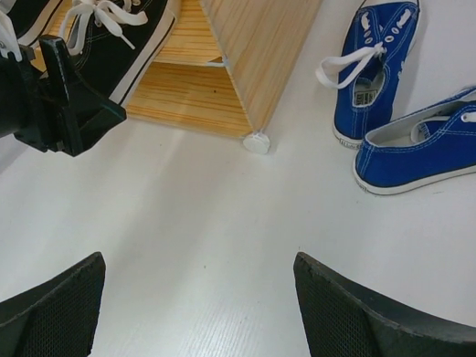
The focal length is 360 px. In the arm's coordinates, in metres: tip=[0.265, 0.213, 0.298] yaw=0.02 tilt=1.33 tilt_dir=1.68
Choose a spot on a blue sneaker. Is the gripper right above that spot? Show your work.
Blue sneaker: at (446, 141)
Where the gripper would land: (289, 336)
Offset right in the image ≈ 0.188 m
Offset up in the image ≈ 0.177 m
Image right, in the arm's axes = (cos(yaw), sin(yaw)) = (cos(0.02), sin(0.02)) = (1.000, 0.020)
Image up, in the arm's axes = (-sin(yaw), cos(yaw)) = (-0.020, 1.000)
Move = offset right × image right + offset up × image up = 0.188 × (1.000, 0.020) + 0.177 × (-0.020, 1.000) = (0.184, 0.181) m
Target = tip + move = (0.265, 0.213) + (0.184, 0.181) = (0.449, 0.394) m
Distance to move = √(0.184² + 0.181²) = 0.258 m
Lined up (within 0.02 m)? 0.258 ≥ 0.02, so no
